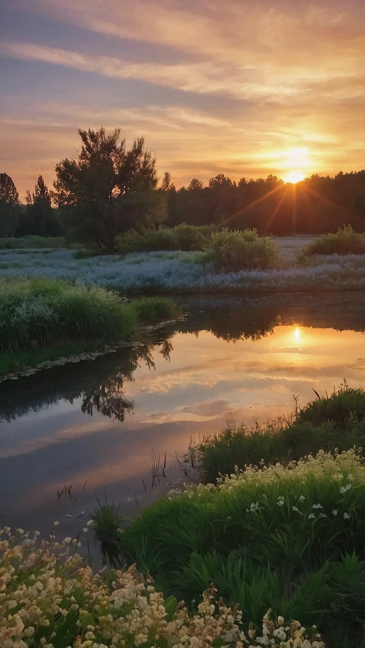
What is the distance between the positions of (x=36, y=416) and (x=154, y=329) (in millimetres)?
7724

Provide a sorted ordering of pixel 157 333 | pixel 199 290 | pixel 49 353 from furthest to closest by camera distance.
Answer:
pixel 199 290, pixel 157 333, pixel 49 353

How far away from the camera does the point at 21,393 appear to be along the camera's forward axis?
917cm

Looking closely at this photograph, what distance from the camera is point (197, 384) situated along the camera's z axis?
933 cm

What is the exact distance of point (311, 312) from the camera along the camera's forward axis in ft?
59.3

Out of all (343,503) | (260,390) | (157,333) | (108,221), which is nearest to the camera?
(343,503)

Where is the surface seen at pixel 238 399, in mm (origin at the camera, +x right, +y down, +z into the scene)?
(872, 1185, 8305)

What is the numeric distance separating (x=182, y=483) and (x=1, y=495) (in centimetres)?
186

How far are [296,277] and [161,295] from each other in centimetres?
618

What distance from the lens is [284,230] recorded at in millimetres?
62188

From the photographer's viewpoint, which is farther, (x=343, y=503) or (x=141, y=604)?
(x=343, y=503)

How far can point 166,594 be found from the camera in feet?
11.4

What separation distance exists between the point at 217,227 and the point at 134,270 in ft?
84.2

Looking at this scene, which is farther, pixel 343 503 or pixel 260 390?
pixel 260 390

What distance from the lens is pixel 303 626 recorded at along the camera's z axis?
10.0 feet

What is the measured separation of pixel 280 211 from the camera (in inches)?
2447

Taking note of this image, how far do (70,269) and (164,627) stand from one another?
27.4 m

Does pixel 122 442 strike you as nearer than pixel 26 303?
Yes

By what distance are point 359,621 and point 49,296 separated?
10.9 meters

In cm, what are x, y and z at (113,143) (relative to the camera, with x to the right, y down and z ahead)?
(-521, -1365, 3994)

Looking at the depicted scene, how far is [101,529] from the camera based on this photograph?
4.65 metres

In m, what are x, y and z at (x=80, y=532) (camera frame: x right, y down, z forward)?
(-0.83, 1.70, 4.32)

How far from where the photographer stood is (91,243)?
4525 centimetres
